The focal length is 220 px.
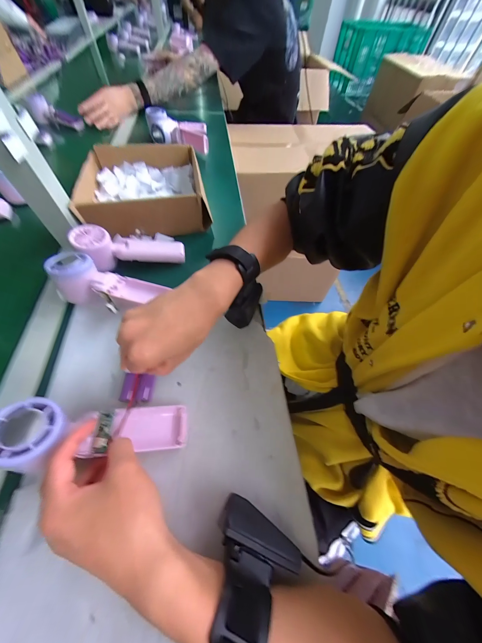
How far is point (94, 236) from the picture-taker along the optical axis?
341 millimetres

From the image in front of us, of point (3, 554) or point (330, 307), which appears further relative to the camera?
point (330, 307)

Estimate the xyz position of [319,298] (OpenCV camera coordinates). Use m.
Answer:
(0.447, -0.130, 1.256)

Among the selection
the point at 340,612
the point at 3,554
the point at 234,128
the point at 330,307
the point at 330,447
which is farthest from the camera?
the point at 330,307

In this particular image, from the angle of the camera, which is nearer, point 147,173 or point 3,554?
point 3,554

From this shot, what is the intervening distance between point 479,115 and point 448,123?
17 millimetres

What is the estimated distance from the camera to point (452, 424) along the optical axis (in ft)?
0.658

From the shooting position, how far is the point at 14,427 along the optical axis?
7.56 inches

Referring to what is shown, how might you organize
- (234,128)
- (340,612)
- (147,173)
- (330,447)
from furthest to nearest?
1. (234,128)
2. (147,173)
3. (330,447)
4. (340,612)

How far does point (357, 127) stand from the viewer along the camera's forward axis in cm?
96.3

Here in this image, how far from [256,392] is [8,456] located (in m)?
0.229

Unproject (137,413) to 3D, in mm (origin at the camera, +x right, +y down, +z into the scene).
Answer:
(-113, 101, 242)

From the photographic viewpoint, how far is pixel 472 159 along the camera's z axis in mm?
173

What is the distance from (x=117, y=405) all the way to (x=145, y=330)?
122 mm

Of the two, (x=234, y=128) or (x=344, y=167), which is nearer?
(x=344, y=167)

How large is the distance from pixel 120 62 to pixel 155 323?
168.9 cm

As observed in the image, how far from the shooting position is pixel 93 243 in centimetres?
33.4

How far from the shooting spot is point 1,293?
46.9 centimetres

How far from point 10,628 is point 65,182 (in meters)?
0.951

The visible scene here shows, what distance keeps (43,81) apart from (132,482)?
164.3 centimetres

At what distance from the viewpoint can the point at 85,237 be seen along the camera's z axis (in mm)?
335

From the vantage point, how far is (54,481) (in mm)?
170

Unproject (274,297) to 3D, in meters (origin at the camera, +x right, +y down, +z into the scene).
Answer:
(0.190, -0.134, 1.242)
